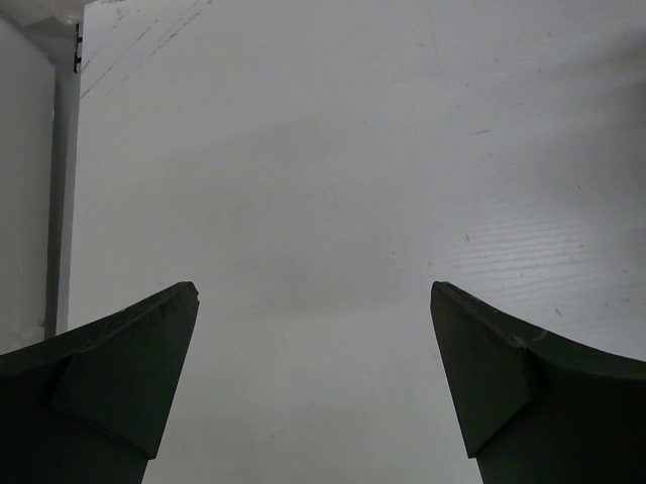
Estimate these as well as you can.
Find the distance between the spot at (14, 174) and the camera. Roughly is fine. -> 44 cm.
Does the spot at (175, 96) lie farther from the camera than the spot at (556, 336)? -> Yes.
Tell me the distance between the camera and the spot at (382, 394). Roughly is fine. -> 29 cm.
Quick one: the spot at (183, 125) nearer the lens than the spot at (354, 169)? -> No.
